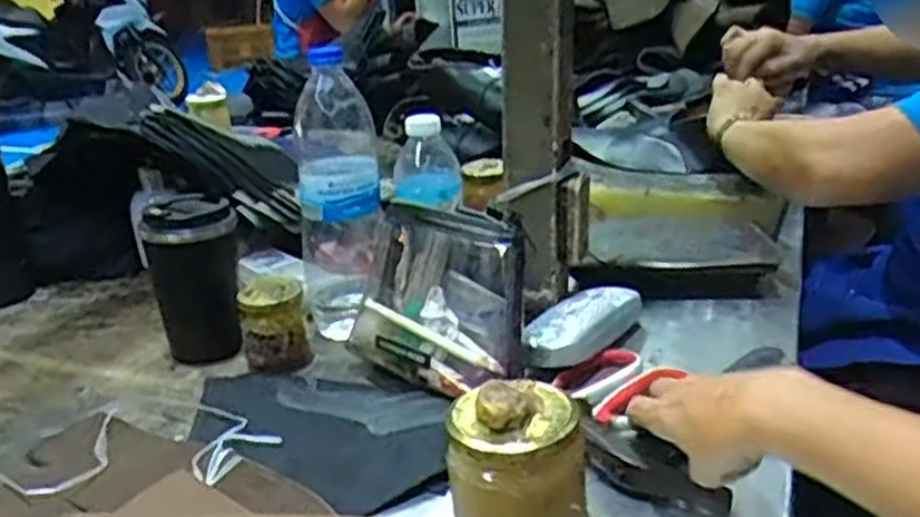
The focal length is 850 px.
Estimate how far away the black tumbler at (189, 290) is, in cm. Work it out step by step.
Edges: (187, 193), (192, 365)
Actual size ≈ 16.0 cm
Apparent size = √((192 − 187)² + (365 − 193)²) = 172 px
Depth = focal length × actual size ÷ apparent size = 850 × 16.0 ÷ 172 = 79.1 cm
